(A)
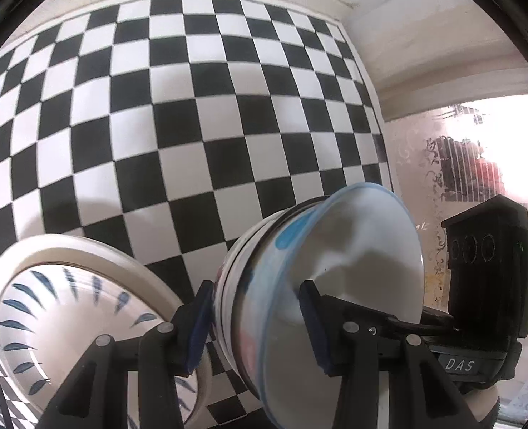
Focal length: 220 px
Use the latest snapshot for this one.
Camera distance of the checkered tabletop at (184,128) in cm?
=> 15.3cm
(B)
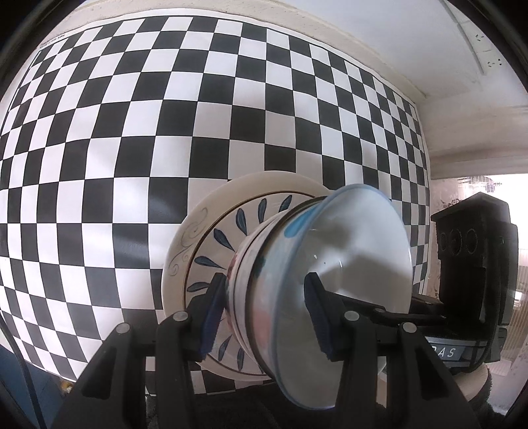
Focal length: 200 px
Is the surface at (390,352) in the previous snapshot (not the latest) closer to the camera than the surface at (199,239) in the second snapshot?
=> yes
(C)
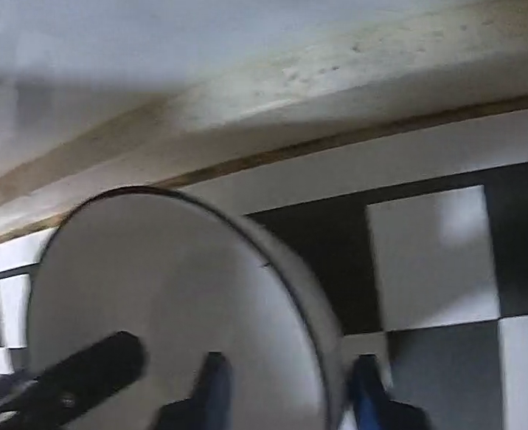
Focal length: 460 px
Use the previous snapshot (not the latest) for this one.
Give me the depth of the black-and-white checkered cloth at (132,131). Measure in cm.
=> 14.4cm
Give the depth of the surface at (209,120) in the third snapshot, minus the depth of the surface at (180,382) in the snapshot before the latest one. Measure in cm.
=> 7.7cm
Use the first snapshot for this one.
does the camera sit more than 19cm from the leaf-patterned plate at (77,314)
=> no
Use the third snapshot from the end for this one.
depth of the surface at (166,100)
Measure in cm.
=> 14.5cm
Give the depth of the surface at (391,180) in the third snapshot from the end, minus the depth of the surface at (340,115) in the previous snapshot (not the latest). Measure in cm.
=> 4.8cm
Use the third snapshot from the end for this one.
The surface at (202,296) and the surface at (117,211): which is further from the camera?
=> the surface at (117,211)
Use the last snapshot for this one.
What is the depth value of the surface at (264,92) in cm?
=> 11.1cm
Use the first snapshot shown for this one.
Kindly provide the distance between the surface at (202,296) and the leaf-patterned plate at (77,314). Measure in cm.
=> 9.6cm
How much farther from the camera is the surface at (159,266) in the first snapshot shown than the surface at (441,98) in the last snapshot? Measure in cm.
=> 2.8cm
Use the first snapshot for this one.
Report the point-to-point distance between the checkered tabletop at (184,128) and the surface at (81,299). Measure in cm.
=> 14.4cm
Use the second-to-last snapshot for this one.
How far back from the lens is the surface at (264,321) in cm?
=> 7.7cm
